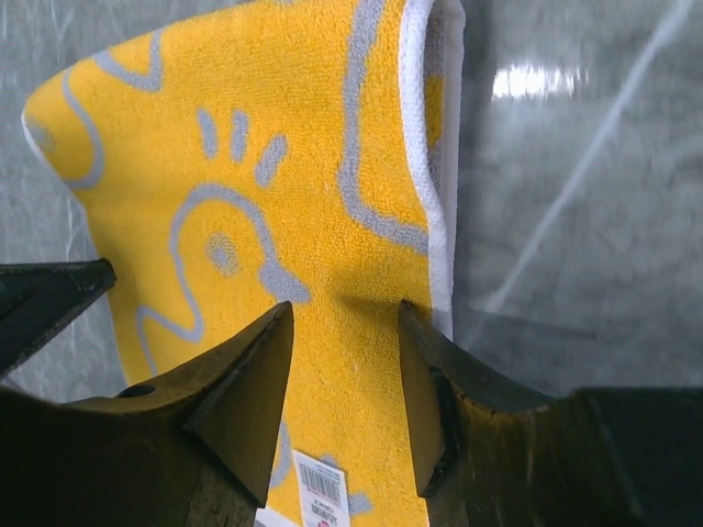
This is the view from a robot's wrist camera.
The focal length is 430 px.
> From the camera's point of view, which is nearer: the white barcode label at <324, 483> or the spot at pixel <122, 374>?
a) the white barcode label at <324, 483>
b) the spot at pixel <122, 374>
a)
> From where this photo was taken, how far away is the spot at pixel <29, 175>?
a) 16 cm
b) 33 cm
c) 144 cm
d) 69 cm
b)
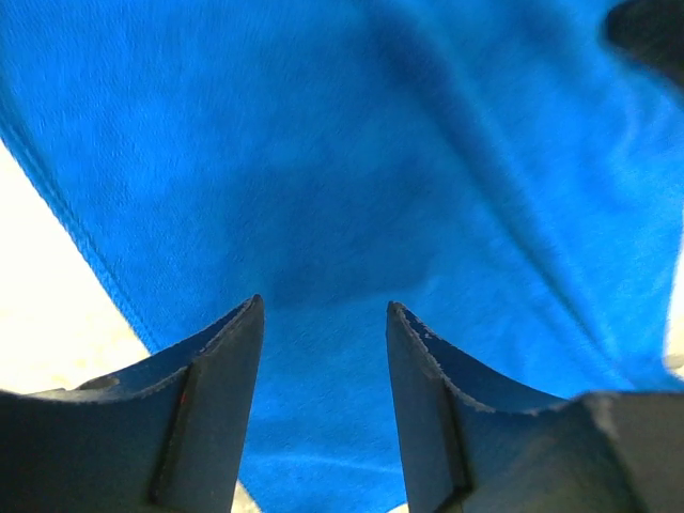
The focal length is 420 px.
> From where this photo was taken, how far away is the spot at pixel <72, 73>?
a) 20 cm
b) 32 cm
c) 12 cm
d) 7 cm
c)
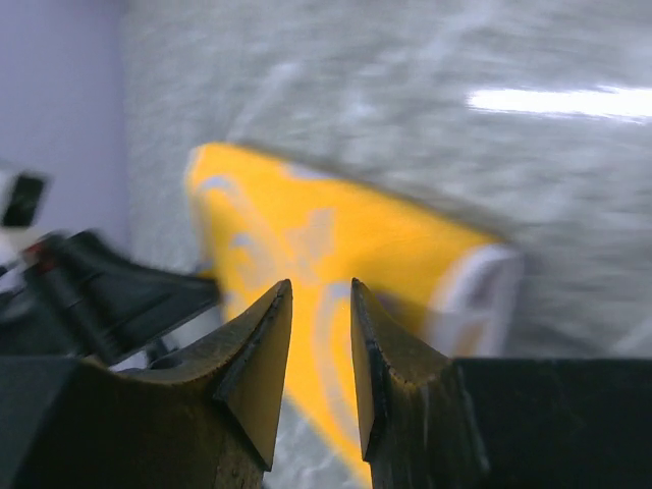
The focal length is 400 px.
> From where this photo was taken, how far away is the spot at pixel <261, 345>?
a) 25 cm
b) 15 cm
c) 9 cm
c)
